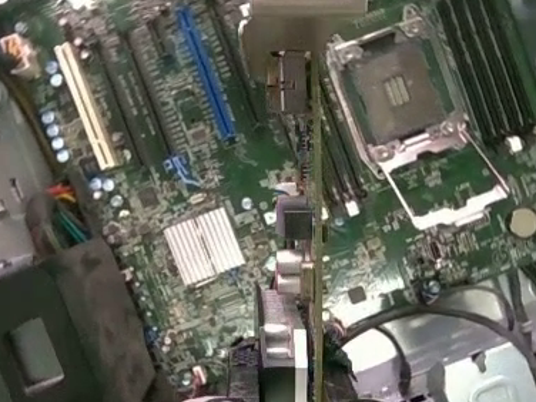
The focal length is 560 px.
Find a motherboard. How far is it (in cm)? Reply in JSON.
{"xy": [446, 181], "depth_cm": 38.2}
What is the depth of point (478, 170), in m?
0.382
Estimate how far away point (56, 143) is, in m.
0.371
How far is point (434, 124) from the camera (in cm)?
37.7
